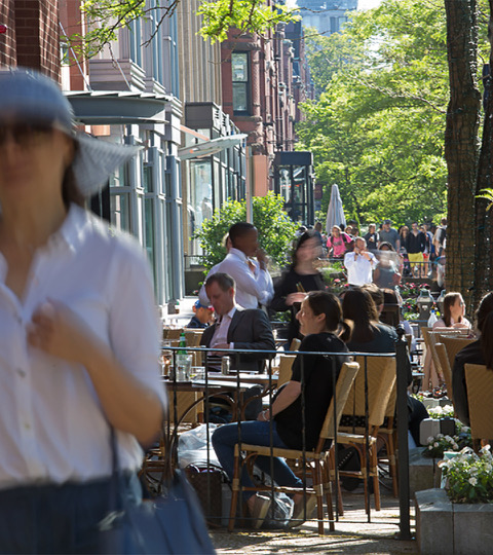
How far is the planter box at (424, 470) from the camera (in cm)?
1582.8
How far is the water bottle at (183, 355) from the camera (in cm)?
1593.7
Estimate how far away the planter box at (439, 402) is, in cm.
2054.7
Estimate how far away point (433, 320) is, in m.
27.36
